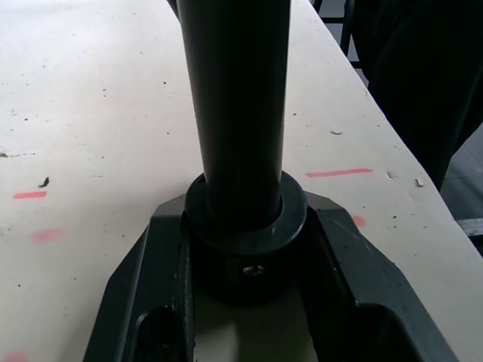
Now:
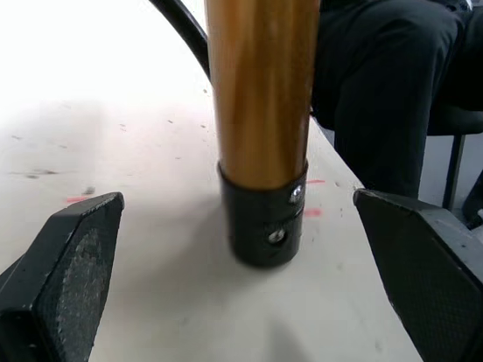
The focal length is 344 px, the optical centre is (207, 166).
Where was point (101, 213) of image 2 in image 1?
on the gripper
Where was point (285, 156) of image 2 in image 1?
moved
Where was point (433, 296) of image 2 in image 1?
on the gripper
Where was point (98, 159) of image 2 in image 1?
[61, 135]
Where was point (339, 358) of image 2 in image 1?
out of view
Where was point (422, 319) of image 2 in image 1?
on the gripper
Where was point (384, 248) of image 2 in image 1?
on the gripper
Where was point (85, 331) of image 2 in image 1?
on the gripper
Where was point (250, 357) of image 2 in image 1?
out of view
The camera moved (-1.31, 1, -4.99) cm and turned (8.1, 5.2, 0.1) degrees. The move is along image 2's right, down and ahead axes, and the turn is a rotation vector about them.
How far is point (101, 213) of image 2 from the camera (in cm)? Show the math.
Same point in image 1: it moves with the camera, so can't triangulate
Estimated depth ≈ 8.4 cm
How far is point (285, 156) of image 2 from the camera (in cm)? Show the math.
Same point in image 1: it moved, so can't triangulate
Estimated depth ≈ 10.4 cm
